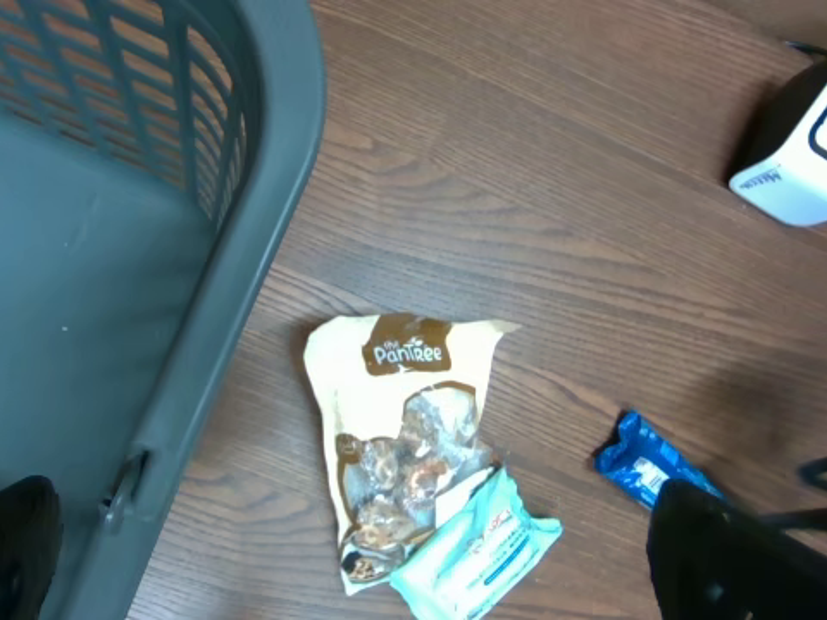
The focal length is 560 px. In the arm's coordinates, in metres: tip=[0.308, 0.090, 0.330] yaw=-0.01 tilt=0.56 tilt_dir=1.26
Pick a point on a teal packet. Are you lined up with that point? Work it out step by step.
Teal packet: pixel (488, 545)
Going straight down, the gripper lands at: (266, 387)
Error right in the picture ≈ 0.162 m
Error up in the picture ≈ -0.114 m
Picture right, in the arm's axes = (cos(yaw), sin(yaw)) = (cos(-0.01), sin(-0.01)) = (1.000, -0.010)
Picture up, in the arm's axes = (-sin(yaw), cos(yaw)) = (0.010, 1.000)
Move = error right × picture right + error up × picture up = 0.162 × (1.000, -0.010) + (-0.114) × (0.010, 1.000) = (0.161, -0.116) m
Goal = tip + move = (0.308, 0.090) + (0.161, -0.116) = (0.469, -0.026) m
Distance to move = √(0.161² + (-0.116)²) = 0.198 m
Lined up (within 0.02 m)? 0.198 ≥ 0.02, so no
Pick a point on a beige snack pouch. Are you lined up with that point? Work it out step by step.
Beige snack pouch: pixel (397, 364)
Going straight down, the gripper lands at: (266, 387)
Error right in the picture ≈ 0.090 m
Error up in the picture ≈ 0.019 m
Picture right, in the arm's axes = (cos(yaw), sin(yaw)) = (cos(-0.01), sin(-0.01)) = (1.000, -0.010)
Picture up, in the arm's axes = (-sin(yaw), cos(yaw)) = (0.010, 1.000)
Move = error right × picture right + error up × picture up = 0.090 × (1.000, -0.010) + 0.019 × (0.010, 1.000) = (0.090, 0.018) m
Goal = tip + move = (0.308, 0.090) + (0.090, 0.018) = (0.398, 0.108) m
Distance to move = √(0.090² + 0.018²) = 0.092 m
Lined up (within 0.02 m)? 0.092 ≥ 0.02, so no
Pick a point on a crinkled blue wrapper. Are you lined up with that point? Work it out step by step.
Crinkled blue wrapper: pixel (641, 462)
Going straight down, the gripper lands at: (266, 387)
Error right in the picture ≈ 0.301 m
Error up in the picture ≈ -0.060 m
Picture right, in the arm's axes = (cos(yaw), sin(yaw)) = (cos(-0.01), sin(-0.01)) = (1.000, -0.010)
Picture up, in the arm's axes = (-sin(yaw), cos(yaw)) = (0.010, 1.000)
Move = error right × picture right + error up × picture up = 0.301 × (1.000, -0.010) + (-0.060) × (0.010, 1.000) = (0.300, -0.063) m
Goal = tip + move = (0.308, 0.090) + (0.300, -0.063) = (0.608, 0.027) m
Distance to move = √(0.300² + (-0.063)²) = 0.307 m
Lined up (within 0.02 m)? 0.307 ≥ 0.02, so no
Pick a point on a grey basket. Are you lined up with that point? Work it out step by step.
Grey basket: pixel (55, 147)
Going straight down, the gripper lands at: (266, 387)
Error right in the picture ≈ -0.151 m
Error up in the picture ≈ 0.170 m
Picture right, in the arm's axes = (cos(yaw), sin(yaw)) = (cos(-0.01), sin(-0.01)) = (1.000, -0.010)
Picture up, in the arm's axes = (-sin(yaw), cos(yaw)) = (0.010, 1.000)
Move = error right × picture right + error up × picture up = -0.151 × (1.000, -0.010) + 0.170 × (0.010, 1.000) = (-0.149, 0.172) m
Goal = tip + move = (0.308, 0.090) + (-0.149, 0.172) = (0.159, 0.262) m
Distance to move = √((-0.149)² + 0.172²) = 0.228 m
Lined up (within 0.02 m)? 0.228 ≥ 0.02, so no
